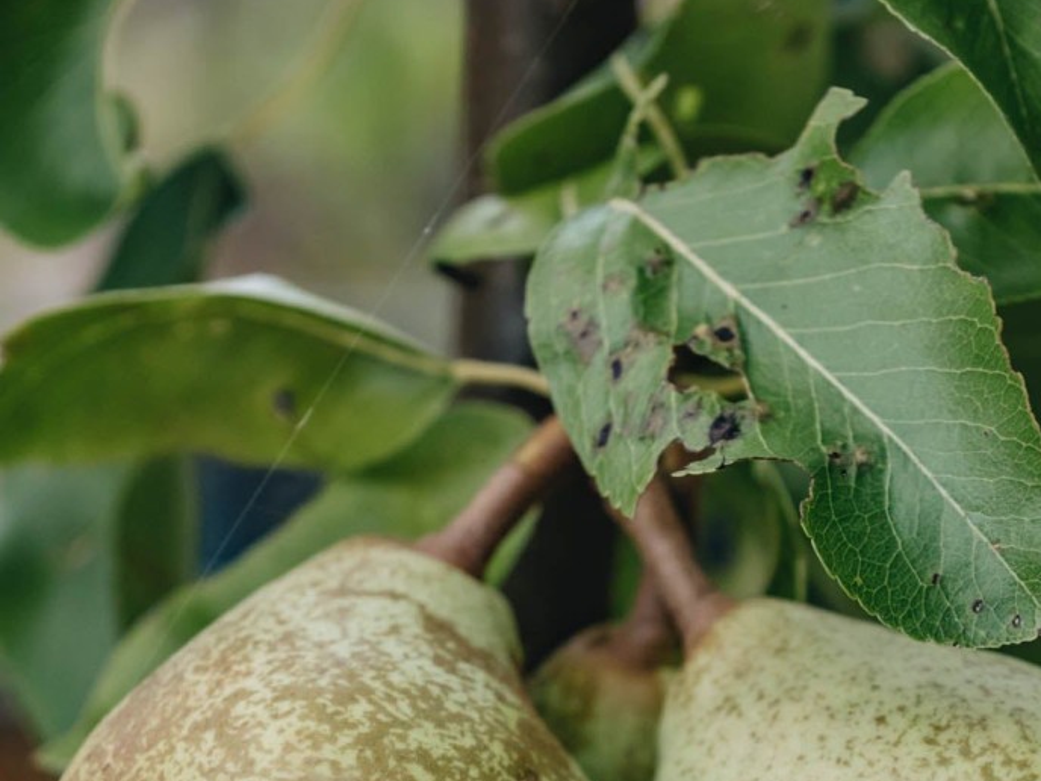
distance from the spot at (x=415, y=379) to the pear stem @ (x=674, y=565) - 48 mm
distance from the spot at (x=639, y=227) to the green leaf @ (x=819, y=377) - 36 mm
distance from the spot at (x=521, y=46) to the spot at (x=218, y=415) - 80 mm
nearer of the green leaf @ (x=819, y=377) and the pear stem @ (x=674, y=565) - The green leaf
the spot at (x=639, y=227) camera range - 375 mm
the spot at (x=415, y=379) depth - 430 mm
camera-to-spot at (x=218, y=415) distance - 430 mm
